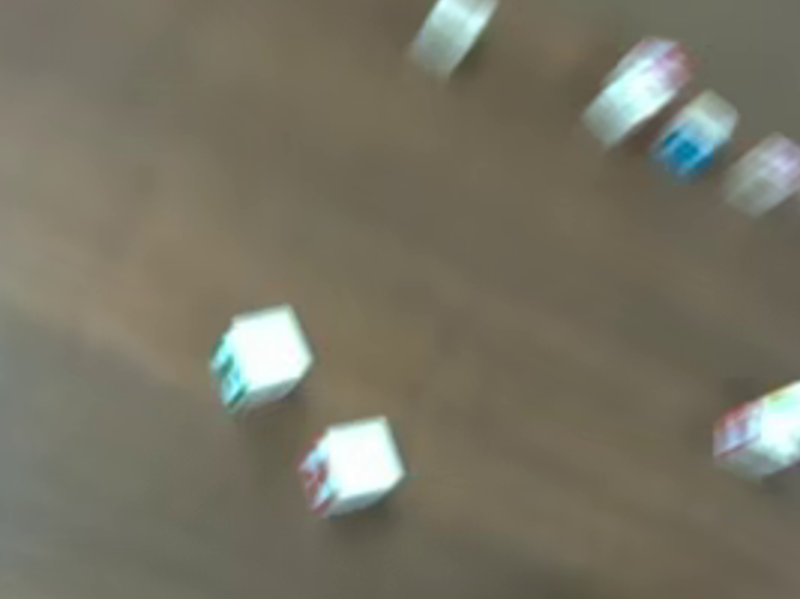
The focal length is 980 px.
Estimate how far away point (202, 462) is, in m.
0.43
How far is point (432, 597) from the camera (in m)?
0.44
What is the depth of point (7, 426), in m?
0.40
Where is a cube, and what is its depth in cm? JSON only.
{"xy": [352, 462], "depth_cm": 42.1}
